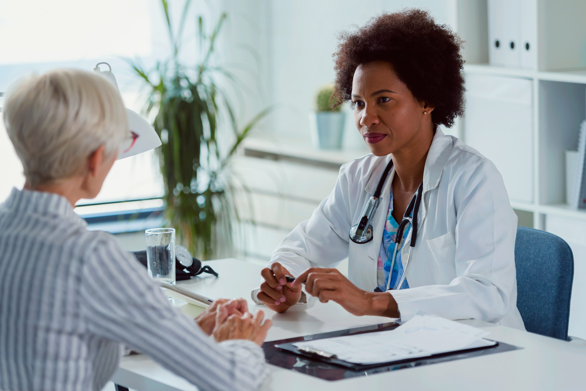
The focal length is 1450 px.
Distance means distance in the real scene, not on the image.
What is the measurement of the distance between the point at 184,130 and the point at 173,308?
5.28m

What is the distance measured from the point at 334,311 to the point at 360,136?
467 centimetres

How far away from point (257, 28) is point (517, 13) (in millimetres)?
3758

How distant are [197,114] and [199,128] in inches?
2.9

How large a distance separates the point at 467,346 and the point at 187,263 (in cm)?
153

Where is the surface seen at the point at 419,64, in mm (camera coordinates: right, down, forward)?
(359, -371, 4107)

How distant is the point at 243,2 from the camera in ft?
29.4

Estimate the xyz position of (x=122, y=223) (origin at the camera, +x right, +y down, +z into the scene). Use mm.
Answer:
(-1033, 168, 8806)

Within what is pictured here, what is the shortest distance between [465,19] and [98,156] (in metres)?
3.79

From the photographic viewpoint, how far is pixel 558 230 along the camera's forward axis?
5.49 meters

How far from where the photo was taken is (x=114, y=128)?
7.54 feet

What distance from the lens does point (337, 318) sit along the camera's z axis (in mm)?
3376

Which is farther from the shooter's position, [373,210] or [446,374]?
[373,210]

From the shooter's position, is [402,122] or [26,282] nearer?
[26,282]

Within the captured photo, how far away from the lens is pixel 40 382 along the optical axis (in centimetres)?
222

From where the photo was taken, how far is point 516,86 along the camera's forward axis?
5514 millimetres

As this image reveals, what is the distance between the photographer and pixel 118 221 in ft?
28.9

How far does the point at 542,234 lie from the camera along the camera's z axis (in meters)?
3.94

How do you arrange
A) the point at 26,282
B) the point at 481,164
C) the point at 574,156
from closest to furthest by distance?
the point at 26,282 → the point at 481,164 → the point at 574,156

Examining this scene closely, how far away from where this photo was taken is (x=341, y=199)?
14.7 ft

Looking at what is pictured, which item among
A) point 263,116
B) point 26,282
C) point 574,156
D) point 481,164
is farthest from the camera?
point 263,116

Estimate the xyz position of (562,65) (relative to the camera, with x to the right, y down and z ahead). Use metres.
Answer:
(1.02, -0.49, 5.47)

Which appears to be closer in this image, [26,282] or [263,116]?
[26,282]
